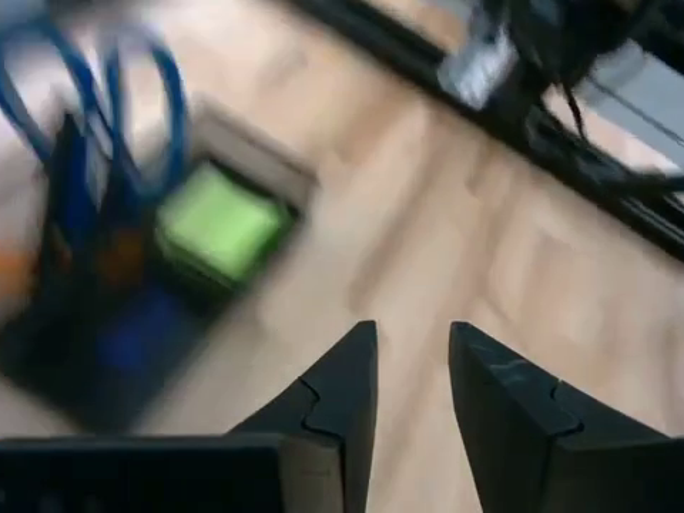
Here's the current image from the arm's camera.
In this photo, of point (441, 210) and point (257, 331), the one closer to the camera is point (257, 331).
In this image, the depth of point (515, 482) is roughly 67 mm.
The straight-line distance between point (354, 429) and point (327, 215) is 333 mm.
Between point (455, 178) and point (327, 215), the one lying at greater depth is point (455, 178).
